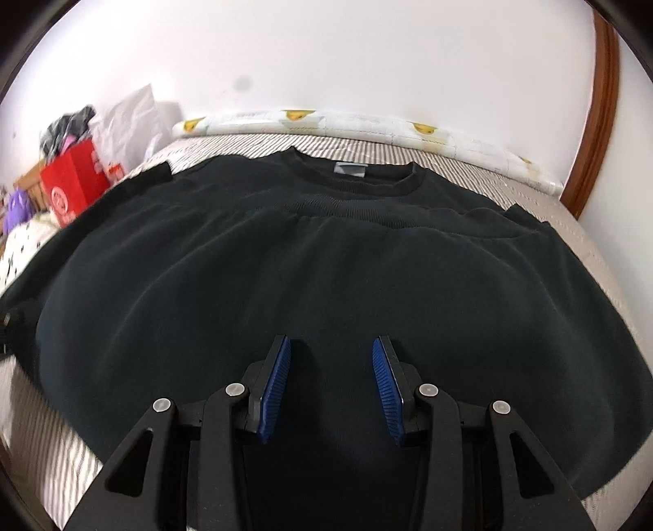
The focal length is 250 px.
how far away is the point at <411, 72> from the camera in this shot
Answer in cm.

About 34.2cm.

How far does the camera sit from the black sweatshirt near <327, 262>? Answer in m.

About 0.146m.

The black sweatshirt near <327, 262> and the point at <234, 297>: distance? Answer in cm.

About 5.6cm.

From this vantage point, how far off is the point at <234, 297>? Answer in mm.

About 129mm.

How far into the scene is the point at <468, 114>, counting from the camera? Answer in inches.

About 14.6in.

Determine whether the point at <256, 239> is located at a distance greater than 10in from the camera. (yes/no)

No.

